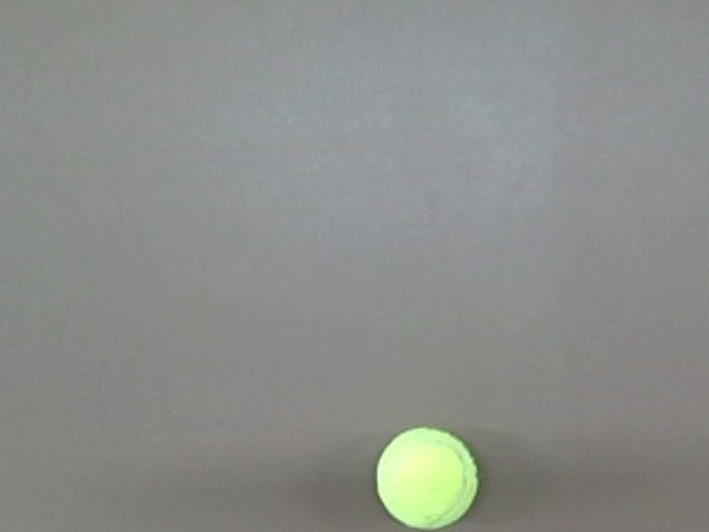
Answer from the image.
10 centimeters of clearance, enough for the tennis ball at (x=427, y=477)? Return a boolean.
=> True
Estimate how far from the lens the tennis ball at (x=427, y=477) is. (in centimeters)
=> 56.9
